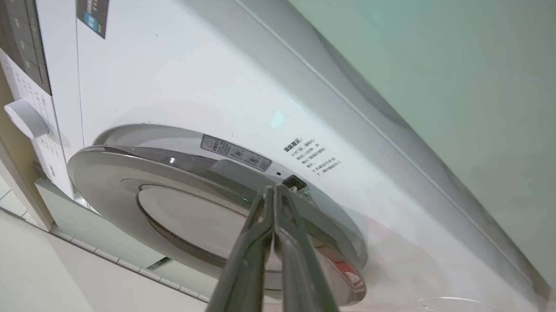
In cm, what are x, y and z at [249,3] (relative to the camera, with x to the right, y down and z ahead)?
(-1.6, -8.7, 12.8)

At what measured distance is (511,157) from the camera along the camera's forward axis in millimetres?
158

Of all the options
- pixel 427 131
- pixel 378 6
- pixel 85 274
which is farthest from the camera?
pixel 85 274

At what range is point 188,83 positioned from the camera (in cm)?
17.1

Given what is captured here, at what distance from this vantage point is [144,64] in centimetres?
16.9

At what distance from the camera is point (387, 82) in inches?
5.58

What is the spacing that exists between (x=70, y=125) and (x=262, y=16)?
28.8 centimetres

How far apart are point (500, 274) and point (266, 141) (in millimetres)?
320

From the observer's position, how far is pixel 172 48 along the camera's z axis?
152mm

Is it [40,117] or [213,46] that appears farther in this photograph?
[40,117]

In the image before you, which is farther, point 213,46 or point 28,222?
point 28,222

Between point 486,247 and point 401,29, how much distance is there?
0.254 m

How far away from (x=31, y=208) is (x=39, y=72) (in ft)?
1.962

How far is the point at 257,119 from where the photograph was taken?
0.579 ft

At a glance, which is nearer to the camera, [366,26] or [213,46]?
[366,26]

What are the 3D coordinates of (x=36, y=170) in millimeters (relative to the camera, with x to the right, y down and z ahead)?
(-552, 33, 488)

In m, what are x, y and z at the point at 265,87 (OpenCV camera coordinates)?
(-0.009, -0.047, 0.155)

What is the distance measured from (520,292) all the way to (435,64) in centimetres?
35.7

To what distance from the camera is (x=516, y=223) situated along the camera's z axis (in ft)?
0.686

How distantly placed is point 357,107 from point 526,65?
0.088m

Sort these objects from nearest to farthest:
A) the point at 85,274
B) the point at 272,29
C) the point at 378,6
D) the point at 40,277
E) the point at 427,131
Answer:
the point at 378,6 → the point at 272,29 → the point at 427,131 → the point at 40,277 → the point at 85,274

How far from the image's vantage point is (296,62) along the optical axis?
147 mm

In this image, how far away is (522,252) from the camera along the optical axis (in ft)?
0.840
